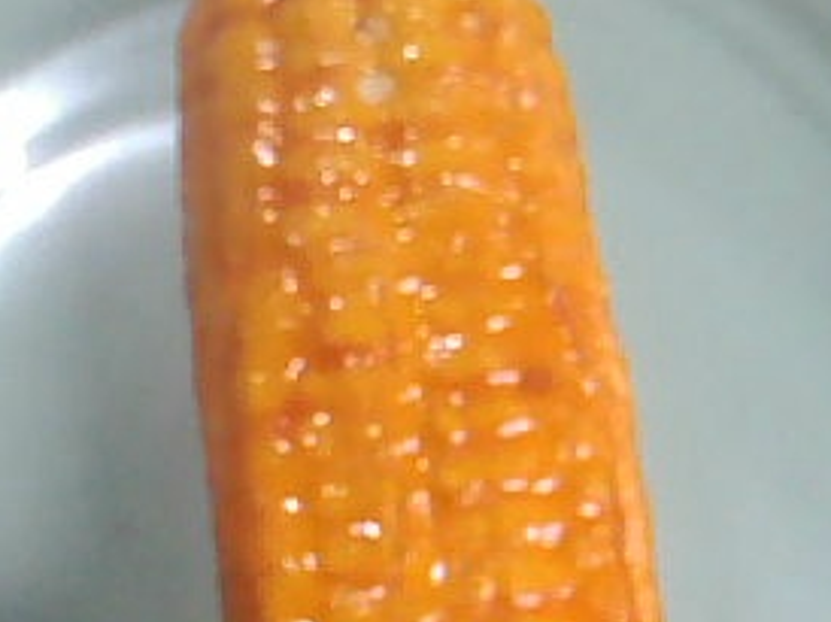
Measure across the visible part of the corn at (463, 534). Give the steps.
Physical size ≈ 3.2 cm
Edges: (222, 569), (645, 509)
Size in the image = √((645 - 222)² + (569 - 509)²) = 427 px
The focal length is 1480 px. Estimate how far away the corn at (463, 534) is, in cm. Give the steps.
Distance from the camera = focal length × physical size / size in the image = 1480 × 3.2 / 427 = 11.1 cm
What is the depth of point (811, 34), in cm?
17.4
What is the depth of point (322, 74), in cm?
11.5
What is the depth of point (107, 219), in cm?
16.4
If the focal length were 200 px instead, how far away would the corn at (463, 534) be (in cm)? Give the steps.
Distance from the camera = focal length × physical size / size in the image = 200 × 3.2 / 427 = 1.5 cm
